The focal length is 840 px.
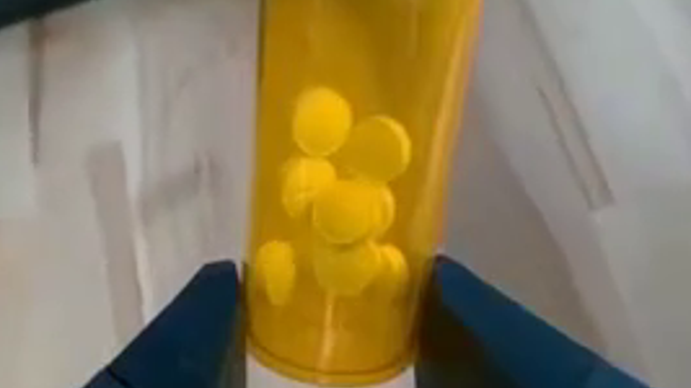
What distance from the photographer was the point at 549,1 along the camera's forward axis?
0.359 meters

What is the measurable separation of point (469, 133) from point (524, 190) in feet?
0.104

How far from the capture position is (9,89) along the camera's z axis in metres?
0.384

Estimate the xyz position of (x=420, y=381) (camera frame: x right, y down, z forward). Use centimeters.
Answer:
(0.8, 2.1, 9.7)

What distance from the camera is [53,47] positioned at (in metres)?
0.390

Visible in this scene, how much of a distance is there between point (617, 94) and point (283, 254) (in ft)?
0.889

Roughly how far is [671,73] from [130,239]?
0.226 meters

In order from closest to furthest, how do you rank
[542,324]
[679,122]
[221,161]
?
[542,324] → [679,122] → [221,161]

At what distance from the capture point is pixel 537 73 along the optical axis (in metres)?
0.347

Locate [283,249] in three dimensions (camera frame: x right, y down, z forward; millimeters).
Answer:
(-7, 6, 96)

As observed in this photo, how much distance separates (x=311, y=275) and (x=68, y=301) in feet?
0.885

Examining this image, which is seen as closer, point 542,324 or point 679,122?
point 542,324

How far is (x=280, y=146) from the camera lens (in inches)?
3.70

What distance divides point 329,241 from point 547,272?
0.776 ft

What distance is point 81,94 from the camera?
37.7 centimetres

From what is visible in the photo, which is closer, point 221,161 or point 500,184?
point 500,184

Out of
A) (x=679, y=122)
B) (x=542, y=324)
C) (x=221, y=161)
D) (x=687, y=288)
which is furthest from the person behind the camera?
(x=221, y=161)

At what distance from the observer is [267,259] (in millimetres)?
97

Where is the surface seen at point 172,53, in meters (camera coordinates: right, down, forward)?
(-0.080, -0.065, 0.378)

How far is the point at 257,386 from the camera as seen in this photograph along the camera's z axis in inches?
12.39

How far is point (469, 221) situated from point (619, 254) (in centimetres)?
5.4

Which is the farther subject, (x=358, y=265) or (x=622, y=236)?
(x=622, y=236)

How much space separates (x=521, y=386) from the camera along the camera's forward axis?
0.073m
